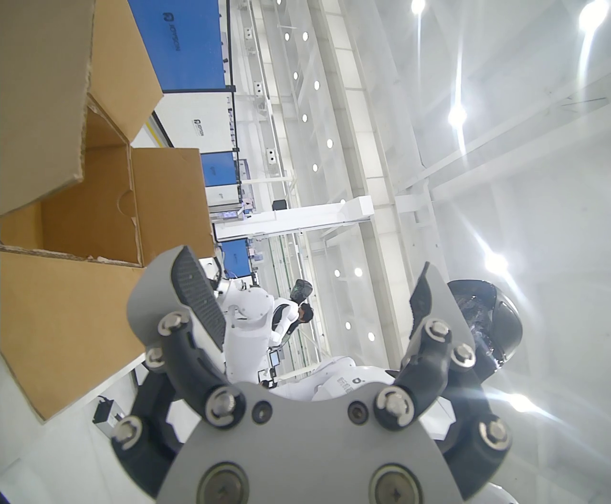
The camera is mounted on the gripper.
which of the spot at pixel (255, 170) and the spot at pixel (200, 86) does the camera see from farther away
Tell me briefly.
=> Probably the spot at pixel (255, 170).
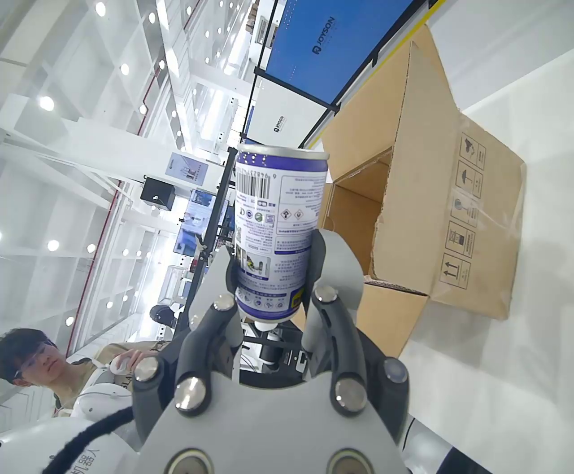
which of the spot at pixel (462, 238) and the spot at pixel (290, 194) does the camera see from farther away
Tell me briefly.
=> Probably the spot at pixel (462, 238).
